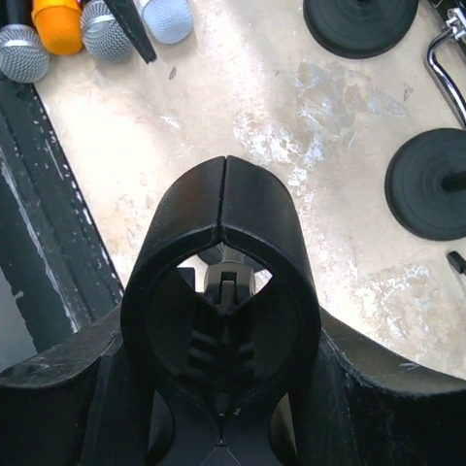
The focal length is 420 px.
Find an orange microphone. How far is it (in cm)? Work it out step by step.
Location: (47, 18)
Edge pixels: (36, 28), (79, 25)
Span in pixels = √((79 - 36)² + (28 - 25)²) = 43 px
Actual span ≈ 4.2 cm
Distance = focal length × actual span / span in pixels = 420 × 4.2 / 43 = 41.0 cm
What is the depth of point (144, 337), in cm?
9.4
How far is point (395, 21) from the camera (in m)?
0.404
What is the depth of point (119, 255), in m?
0.447
